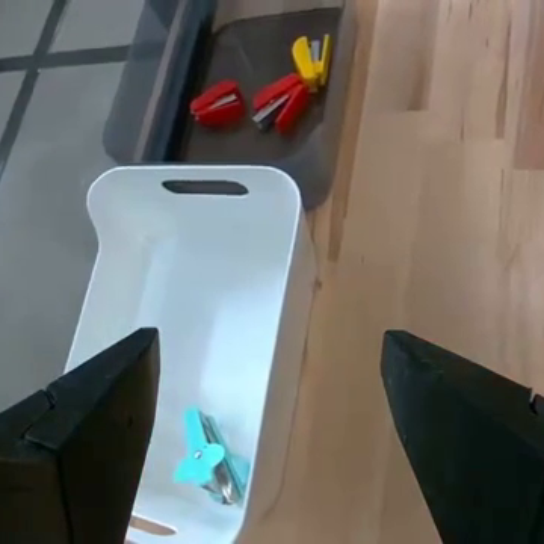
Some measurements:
Operator: How big is the gap between the gripper tips and the grey tray located at (257, 91)? Use a full sentence.
Robot: From the fingertips, the distance to the grey tray located at (257, 91) comes to 31.6 centimeters.
Operator: what in-plane offset gets the end effector aligned with the white bin located at (197, 378) in the wrist cam view
Use a full sentence.
Robot: Aiming the tool tip at the white bin located at (197, 378) without moving forward requires 3.2 centimeters left and 11.7 centimeters down.
Operator: How far left or right of the fingertips is the teal staple remover located at (209, 463)? Use a full sentence.
Robot: Relative to the jaws, the side-to-side position of the teal staple remover located at (209, 463) is 2.2 centimeters left.
Operator: How much does the wrist need to advance for the fingertips to be even with the teal staple remover located at (209, 463)? Use a full sentence.
Robot: The remaining forward travel before the fingers are even with the teal staple remover located at (209, 463) is 11.5 centimeters.
Operator: What forward distance along the tool axis separates the fingertips from the white bin located at (197, 378)? Use a full sentence.
Robot: Looking down the gripper's axis, the fingertips are behind the white bin located at (197, 378) by 18.2 centimeters.
Operator: how far up or down should you move the gripper, in its own frame, to line up on the teal staple remover located at (209, 463)? Use a full sentence.
Robot: Measured in the wrist cam image, the teal staple remover located at (209, 463)'s vertical distance from the end effector's aim line is 12.8 centimeters down.
